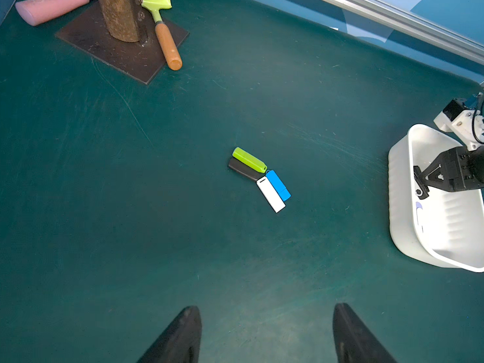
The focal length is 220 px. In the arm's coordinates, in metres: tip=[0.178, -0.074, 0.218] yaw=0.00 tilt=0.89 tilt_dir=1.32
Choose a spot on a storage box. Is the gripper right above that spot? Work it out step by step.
Storage box: at (399, 208)
Going straight down, the gripper lands at: (220, 280)
Gap right in the picture ≈ 0.276 m
Gap up in the picture ≈ 0.099 m
Picture right, in the arm's axes = (cos(yaw), sin(yaw)) = (cos(0.00), sin(0.00)) = (1.000, 0.000)
Picture up, in the arm's axes = (-sin(yaw), cos(yaw)) = (0.000, 1.000)
Move = gap right × picture right + gap up × picture up = 0.276 × (1.000, 0.000) + 0.099 × (0.000, 1.000) = (0.276, 0.099) m
Goal = tip + move = (0.178, -0.074) + (0.276, 0.099) = (0.454, 0.025) m
Length of the move = √(0.276² + 0.099²) = 0.293 m
Lined up (within 0.02 m)? 0.293 ≥ 0.02, so no
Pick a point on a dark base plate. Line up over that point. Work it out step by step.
Dark base plate: at (122, 53)
Going straight down, the gripper lands at: (220, 280)
Gap right in the picture ≈ -0.179 m
Gap up in the picture ≈ 0.309 m
Picture right, in the arm's axes = (cos(yaw), sin(yaw)) = (cos(0.00), sin(0.00)) = (1.000, 0.000)
Picture up, in the arm's axes = (-sin(yaw), cos(yaw)) = (0.000, 1.000)
Move = gap right × picture right + gap up × picture up = -0.179 × (1.000, 0.000) + 0.309 × (0.000, 1.000) = (-0.179, 0.309) m
Goal = tip + move = (0.178, -0.074) + (-0.179, 0.309) = (-0.001, 0.235) m
Length of the move = √((-0.179)² + 0.309²) = 0.357 m
Lined up to begin with (within 0.02 m)? 0.357 ≥ 0.02, so no
